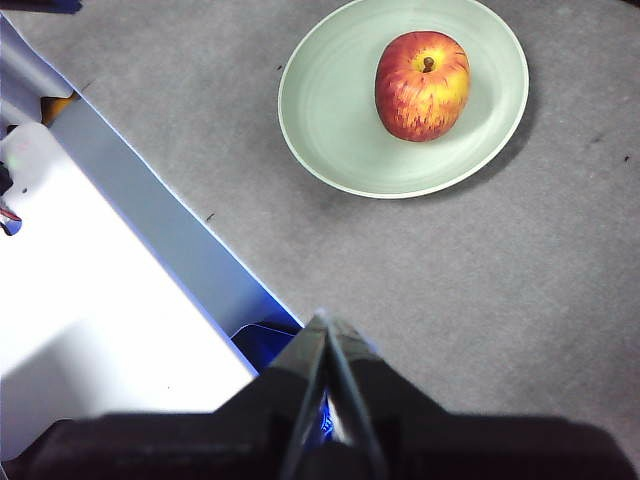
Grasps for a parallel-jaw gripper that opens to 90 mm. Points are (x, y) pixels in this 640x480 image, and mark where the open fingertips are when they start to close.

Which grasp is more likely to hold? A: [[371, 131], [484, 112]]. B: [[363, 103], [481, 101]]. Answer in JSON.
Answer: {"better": "B", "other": "slips"}

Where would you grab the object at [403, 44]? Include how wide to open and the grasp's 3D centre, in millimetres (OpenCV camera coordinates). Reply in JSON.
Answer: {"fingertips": [[362, 95], [483, 86]], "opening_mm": 90, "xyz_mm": [71, -113, 345]}

